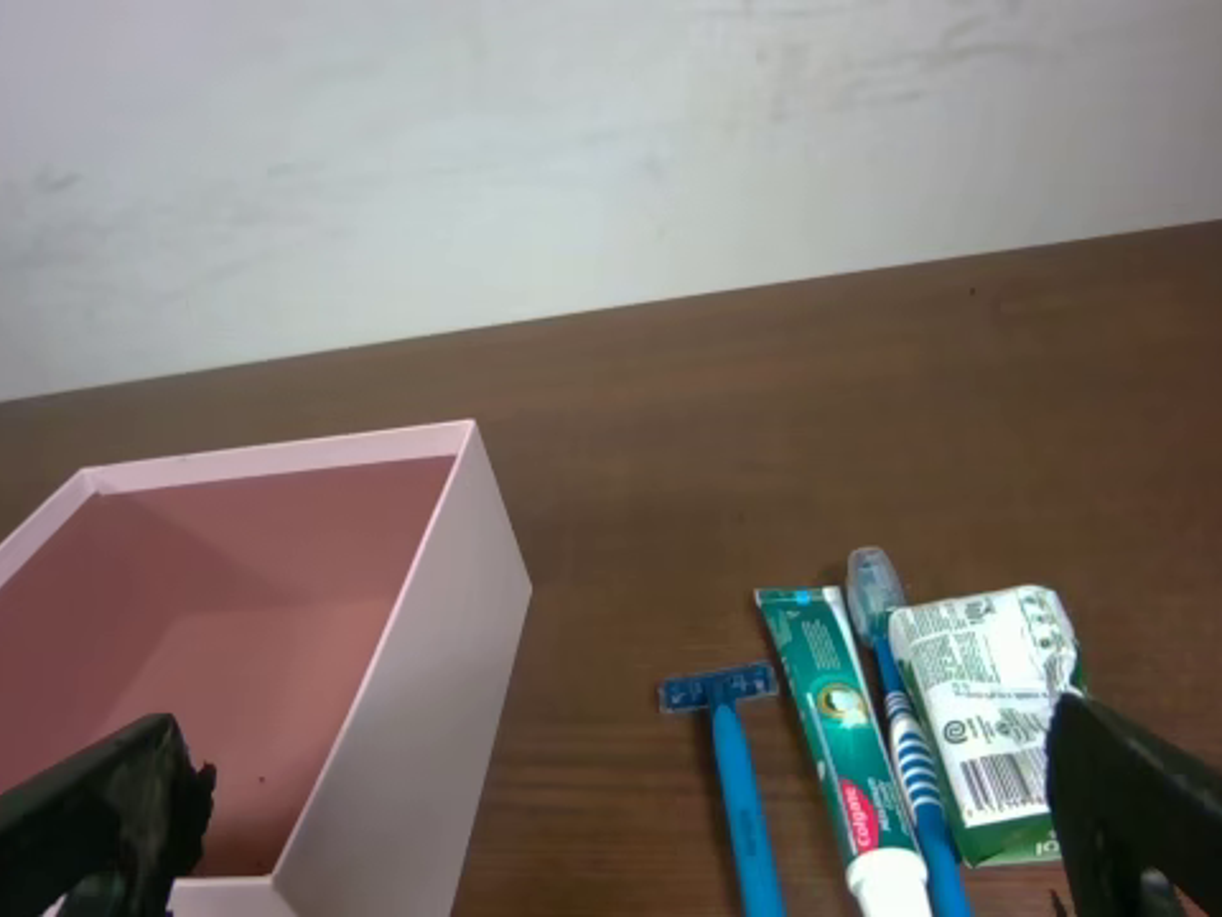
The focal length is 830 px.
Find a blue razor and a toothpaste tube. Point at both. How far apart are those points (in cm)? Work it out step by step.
Blue razor: at (698, 691), depth ≈ 30.1 cm
Toothpaste tube: at (805, 612), depth ≈ 31.5 cm
Offset across the image ≈ 5.0 cm
Depth offset = 31.5 − 30.1 = 1.4 cm
Total distance = √(offset across the image² + depth offset²) = √(5.0² + 1.4²) = 5.2 cm
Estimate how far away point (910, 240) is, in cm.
57.5
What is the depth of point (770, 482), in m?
0.409
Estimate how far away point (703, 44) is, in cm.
52.3
